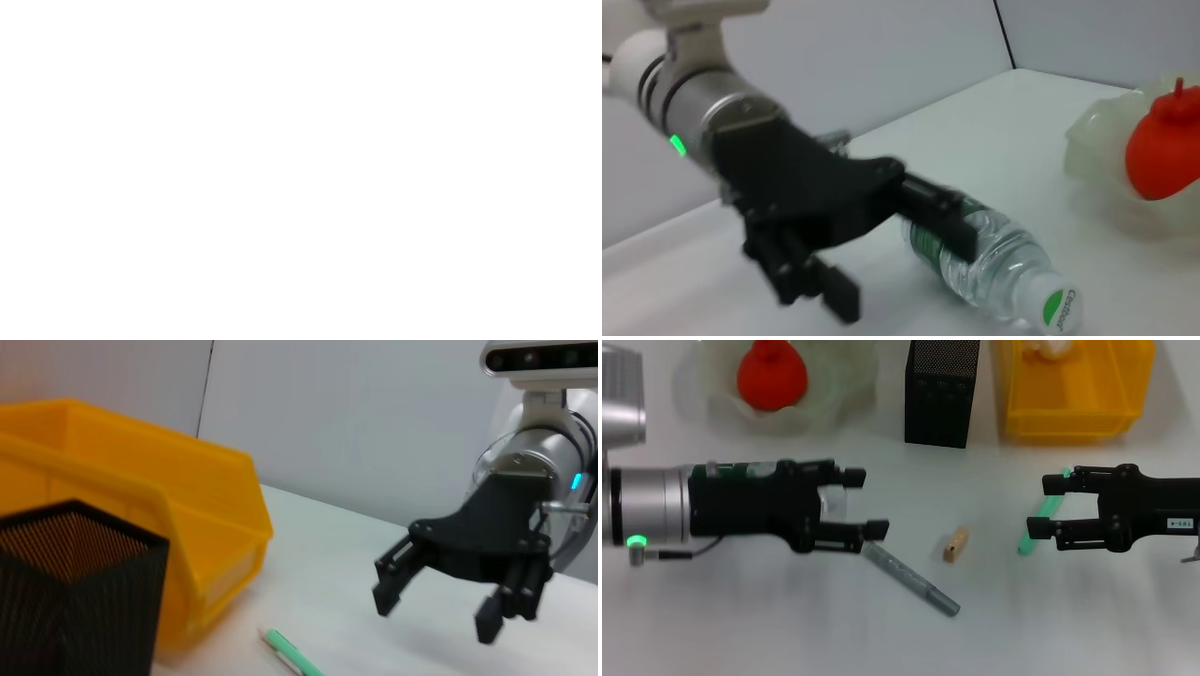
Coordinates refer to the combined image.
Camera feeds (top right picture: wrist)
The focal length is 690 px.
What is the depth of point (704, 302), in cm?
58.9
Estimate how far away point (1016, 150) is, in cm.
68.9
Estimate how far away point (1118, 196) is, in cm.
50.3
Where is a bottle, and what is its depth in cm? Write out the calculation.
Location: (986, 264)
Opposite edges: (970, 303), (1026, 229)
Size in the image = sqrt((1026 - 970)^2 + (303 - 229)^2) = 93 px
Actual size: about 5.8 cm
Depth = focal length * actual size / size in the image = 690 * 5.8 / 93 = 43.0 cm
